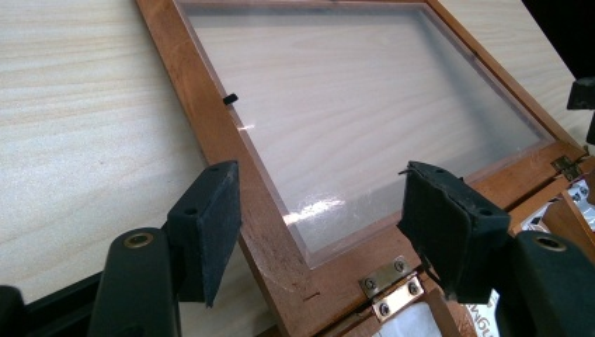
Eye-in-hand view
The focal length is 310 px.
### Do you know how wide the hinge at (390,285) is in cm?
1.5

